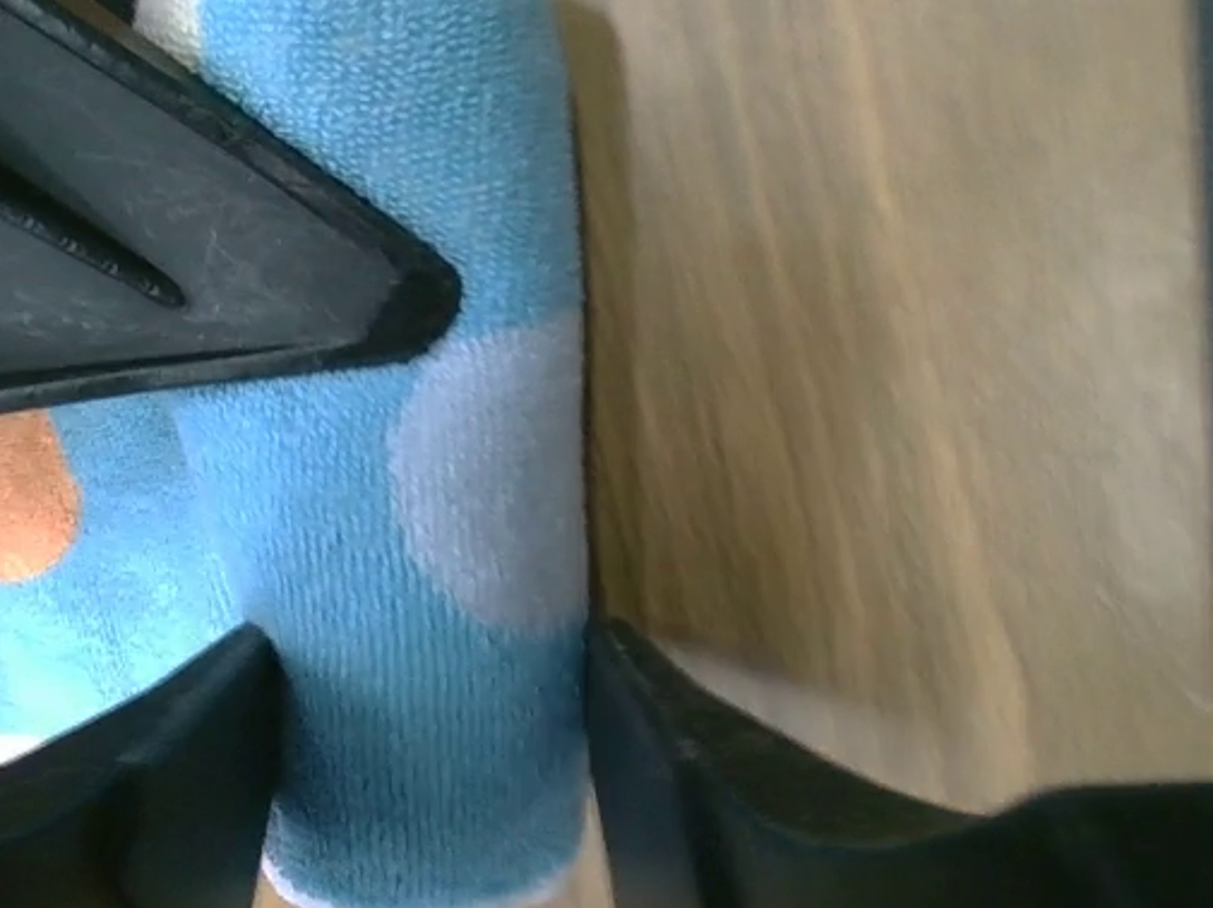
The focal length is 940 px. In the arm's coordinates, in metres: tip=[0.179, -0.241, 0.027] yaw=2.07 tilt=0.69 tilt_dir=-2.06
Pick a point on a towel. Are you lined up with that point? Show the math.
Towel: at (383, 515)
Going straight down, the gripper lands at: (436, 629)
Gap right in the image ≈ 0.000 m
Gap up in the image ≈ 0.023 m
Image right, in the arm's axes = (cos(yaw), sin(yaw)) = (cos(2.07), sin(2.07)) = (-0.479, 0.878)
Image up, in the arm's axes = (-sin(yaw), cos(yaw)) = (-0.878, -0.479)
Move = gap right × image right + gap up × image up = 0.000 × (-0.479, 0.878) + 0.023 × (-0.878, -0.479) = (-0.020, -0.011) m
Target = tip + move = (0.179, -0.241) + (-0.020, -0.011) = (0.159, -0.252) m
Distance to move = √((-0.020)² + (-0.011)²) = 0.023 m
Lined up (within 0.02 m)? 0.023 ≥ 0.02, so no
